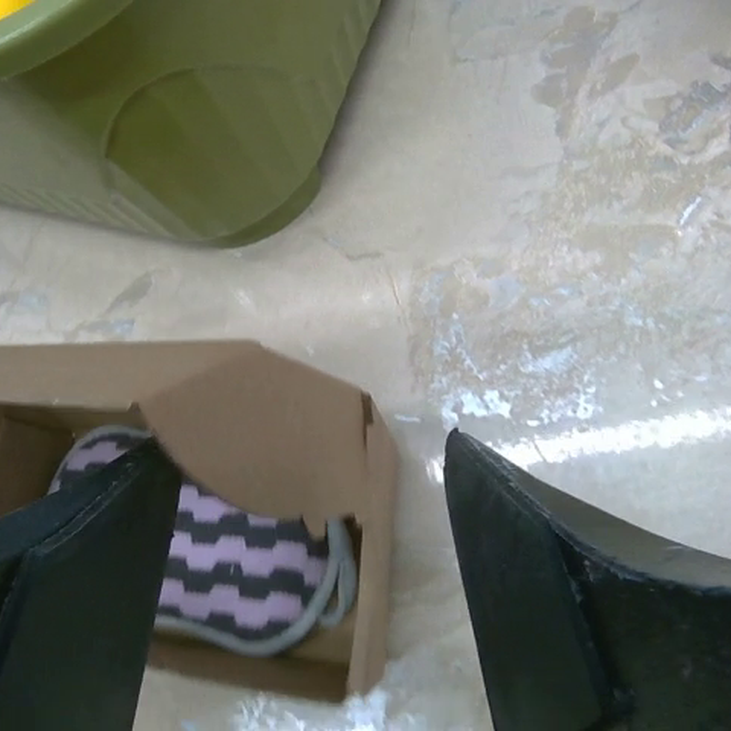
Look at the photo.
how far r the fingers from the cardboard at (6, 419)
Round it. About 7 in
